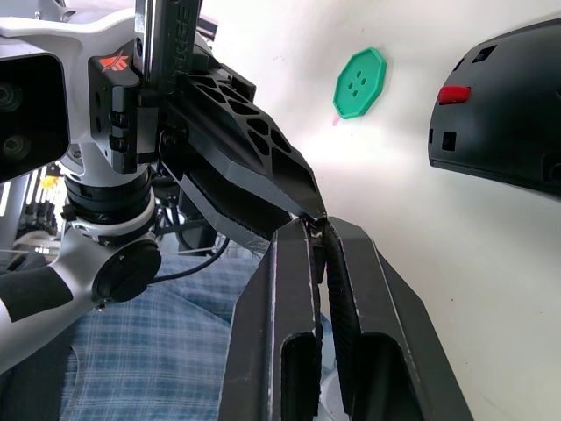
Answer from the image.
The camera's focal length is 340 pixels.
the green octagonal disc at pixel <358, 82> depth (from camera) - 234 mm
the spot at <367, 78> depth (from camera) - 228 mm
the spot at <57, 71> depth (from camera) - 112 mm
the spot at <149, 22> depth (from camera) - 110 mm
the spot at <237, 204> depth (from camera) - 120 mm
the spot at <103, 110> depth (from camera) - 125 mm
